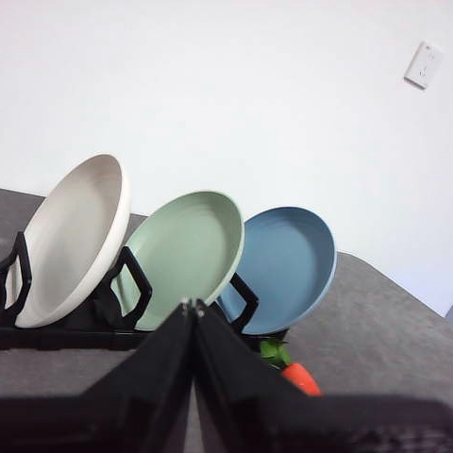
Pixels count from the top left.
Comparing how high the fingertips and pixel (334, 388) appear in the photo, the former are higher.
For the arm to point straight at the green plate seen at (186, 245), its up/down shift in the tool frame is 14.9 cm down.
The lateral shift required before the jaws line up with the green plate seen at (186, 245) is 0.8 cm left.
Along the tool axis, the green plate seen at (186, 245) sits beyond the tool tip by 40.6 cm.
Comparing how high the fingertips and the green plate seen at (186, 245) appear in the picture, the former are lower.
